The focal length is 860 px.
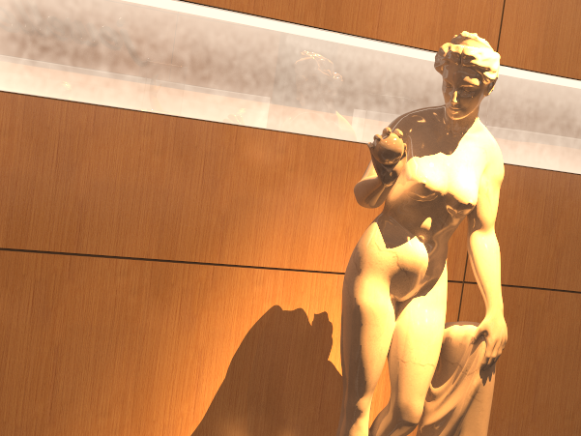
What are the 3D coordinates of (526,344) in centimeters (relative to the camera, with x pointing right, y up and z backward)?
(102, -55, -368)

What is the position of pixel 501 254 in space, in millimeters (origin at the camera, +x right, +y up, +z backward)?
(895, -157, -3594)

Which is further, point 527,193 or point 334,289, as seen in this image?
point 527,193

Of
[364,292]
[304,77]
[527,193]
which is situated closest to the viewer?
[364,292]

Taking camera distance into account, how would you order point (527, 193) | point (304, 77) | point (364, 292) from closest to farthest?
point (364, 292) → point (304, 77) → point (527, 193)

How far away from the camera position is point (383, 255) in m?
2.74

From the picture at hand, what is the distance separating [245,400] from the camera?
3.29 meters

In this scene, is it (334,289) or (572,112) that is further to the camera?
(572,112)

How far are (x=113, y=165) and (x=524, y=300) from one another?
5.97 ft

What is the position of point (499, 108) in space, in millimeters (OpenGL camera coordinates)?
(871, 455, -3506)

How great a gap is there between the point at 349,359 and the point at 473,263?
513 millimetres

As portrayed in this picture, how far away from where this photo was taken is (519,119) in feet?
11.6

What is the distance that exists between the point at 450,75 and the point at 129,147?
1.14 metres

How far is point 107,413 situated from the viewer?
312cm

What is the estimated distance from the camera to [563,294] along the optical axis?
3690mm

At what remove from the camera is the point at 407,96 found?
3356mm

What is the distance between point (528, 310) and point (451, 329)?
36.9 inches

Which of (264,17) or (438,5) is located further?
(438,5)

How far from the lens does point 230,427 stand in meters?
3.29

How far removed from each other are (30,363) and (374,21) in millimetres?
1745

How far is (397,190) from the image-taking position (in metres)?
2.74

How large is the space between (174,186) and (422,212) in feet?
3.00

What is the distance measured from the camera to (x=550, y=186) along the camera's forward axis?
3615 millimetres
